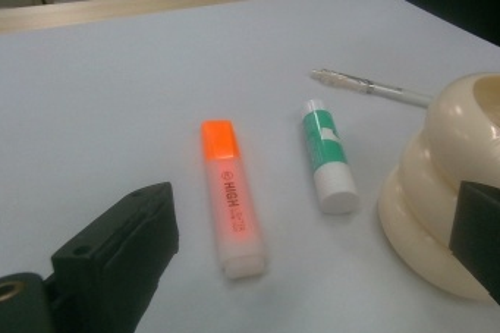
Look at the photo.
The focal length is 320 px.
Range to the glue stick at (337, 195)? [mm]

Estimated at 202 mm.

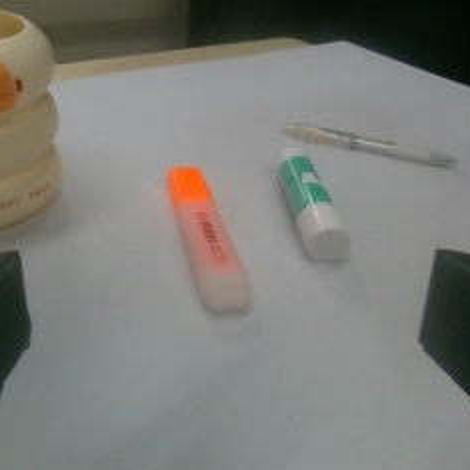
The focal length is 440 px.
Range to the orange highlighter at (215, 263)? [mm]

Estimated at 227 mm.

